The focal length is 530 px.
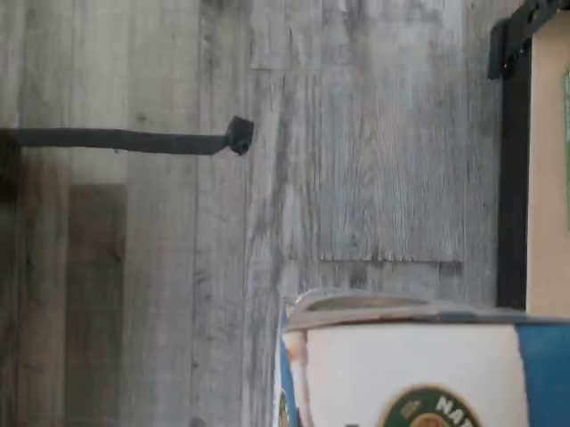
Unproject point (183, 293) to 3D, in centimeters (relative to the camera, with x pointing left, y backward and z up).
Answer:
(10.2, -50.3, -6.5)

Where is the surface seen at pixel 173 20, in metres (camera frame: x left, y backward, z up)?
(0.114, -0.516, 0.194)

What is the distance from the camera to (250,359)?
1.629 ft

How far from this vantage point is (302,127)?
50.5 cm

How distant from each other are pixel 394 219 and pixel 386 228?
0.012 m

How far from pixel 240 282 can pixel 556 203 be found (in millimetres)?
274

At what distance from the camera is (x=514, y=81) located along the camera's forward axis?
45.9cm

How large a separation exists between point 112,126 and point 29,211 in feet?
0.369

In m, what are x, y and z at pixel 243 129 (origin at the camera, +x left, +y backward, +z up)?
(0.046, -0.507, 0.089)

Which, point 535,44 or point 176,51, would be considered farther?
point 176,51

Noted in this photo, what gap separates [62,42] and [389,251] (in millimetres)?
371

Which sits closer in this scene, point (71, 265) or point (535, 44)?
point (535, 44)

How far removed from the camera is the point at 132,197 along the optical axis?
51.0 cm

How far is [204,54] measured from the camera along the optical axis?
20.20 inches

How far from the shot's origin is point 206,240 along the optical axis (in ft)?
1.654

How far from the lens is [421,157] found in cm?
50.0

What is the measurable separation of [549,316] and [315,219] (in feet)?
0.684

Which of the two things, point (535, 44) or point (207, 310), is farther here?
point (207, 310)

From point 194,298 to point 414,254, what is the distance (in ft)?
0.684

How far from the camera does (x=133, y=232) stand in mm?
508

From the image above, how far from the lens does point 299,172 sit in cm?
50.3
